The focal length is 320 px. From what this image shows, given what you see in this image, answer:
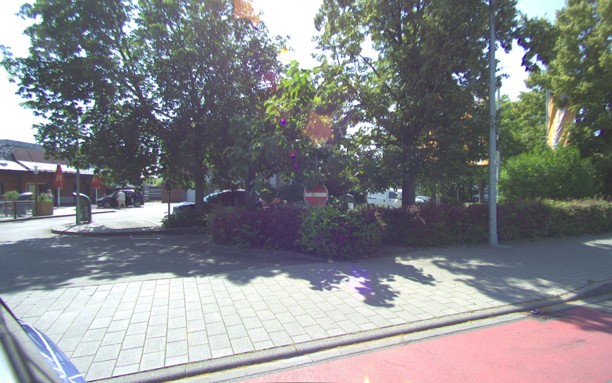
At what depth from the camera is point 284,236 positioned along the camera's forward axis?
6958 mm

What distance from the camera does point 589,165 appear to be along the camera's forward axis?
12055 mm

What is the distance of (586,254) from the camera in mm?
6822

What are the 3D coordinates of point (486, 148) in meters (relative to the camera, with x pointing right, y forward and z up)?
(5.16, 8.85, 1.13)

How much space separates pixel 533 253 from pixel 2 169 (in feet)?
113

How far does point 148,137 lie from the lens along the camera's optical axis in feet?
47.3

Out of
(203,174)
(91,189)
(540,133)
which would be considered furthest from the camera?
(91,189)

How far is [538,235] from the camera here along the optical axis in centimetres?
870

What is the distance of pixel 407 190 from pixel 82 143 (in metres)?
13.1

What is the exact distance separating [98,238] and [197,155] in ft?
16.4

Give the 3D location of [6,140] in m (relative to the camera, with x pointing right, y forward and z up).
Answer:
(-28.06, 30.31, 4.58)

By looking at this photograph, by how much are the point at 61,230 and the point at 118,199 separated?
1750 centimetres

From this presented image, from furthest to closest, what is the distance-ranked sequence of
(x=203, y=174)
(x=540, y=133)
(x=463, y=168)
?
(x=540, y=133) > (x=203, y=174) > (x=463, y=168)

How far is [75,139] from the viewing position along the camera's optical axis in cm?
1251

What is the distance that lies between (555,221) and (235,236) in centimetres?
868

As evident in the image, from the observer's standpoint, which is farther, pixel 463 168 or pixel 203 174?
pixel 203 174

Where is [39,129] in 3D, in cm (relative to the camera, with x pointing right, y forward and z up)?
(-991, 1203, 223)

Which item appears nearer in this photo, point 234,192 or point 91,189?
point 234,192

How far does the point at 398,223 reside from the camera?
766cm

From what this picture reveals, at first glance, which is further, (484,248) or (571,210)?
(571,210)

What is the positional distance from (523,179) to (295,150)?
10.9m

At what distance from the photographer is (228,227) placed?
787 centimetres

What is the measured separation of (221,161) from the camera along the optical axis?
47.7ft
